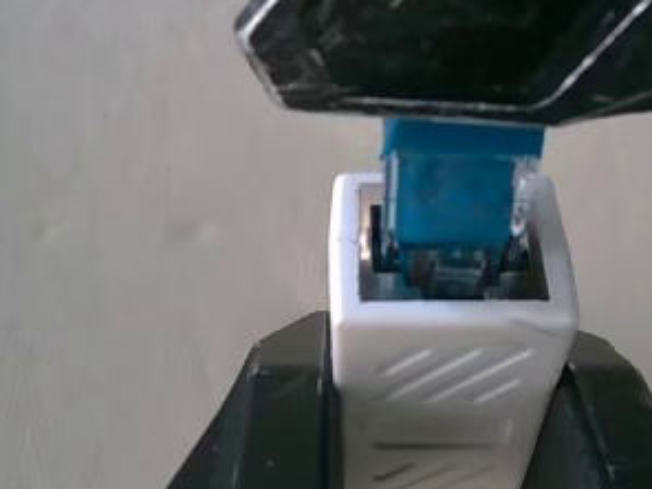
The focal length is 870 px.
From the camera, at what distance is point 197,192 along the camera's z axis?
108 mm

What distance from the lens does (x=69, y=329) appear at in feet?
0.344

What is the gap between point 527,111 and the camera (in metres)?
0.063

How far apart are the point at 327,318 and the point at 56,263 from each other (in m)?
0.037

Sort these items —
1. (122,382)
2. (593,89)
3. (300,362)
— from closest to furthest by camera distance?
1. (593,89)
2. (300,362)
3. (122,382)

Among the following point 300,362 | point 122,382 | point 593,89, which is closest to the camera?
point 593,89

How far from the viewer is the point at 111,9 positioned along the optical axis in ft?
0.365

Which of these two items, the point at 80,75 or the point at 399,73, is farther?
the point at 80,75

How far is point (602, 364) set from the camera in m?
0.082

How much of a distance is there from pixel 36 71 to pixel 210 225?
2.9 centimetres

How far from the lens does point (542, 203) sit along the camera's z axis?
82 mm

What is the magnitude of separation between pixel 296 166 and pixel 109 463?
0.139ft

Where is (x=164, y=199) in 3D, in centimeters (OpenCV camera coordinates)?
(-2.0, -0.5, 10.8)

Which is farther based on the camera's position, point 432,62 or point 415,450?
point 415,450

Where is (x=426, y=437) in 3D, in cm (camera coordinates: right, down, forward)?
(1.0, 1.9, 8.3)

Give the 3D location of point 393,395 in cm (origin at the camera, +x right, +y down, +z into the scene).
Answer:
(0.6, 1.4, 8.0)

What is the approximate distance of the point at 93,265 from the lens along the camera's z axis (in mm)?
106

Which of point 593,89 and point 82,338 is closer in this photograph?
point 593,89

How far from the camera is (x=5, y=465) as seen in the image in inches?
4.04

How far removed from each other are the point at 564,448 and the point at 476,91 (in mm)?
34

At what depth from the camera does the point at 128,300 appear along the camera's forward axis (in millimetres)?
106

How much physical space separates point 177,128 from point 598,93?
0.061 meters
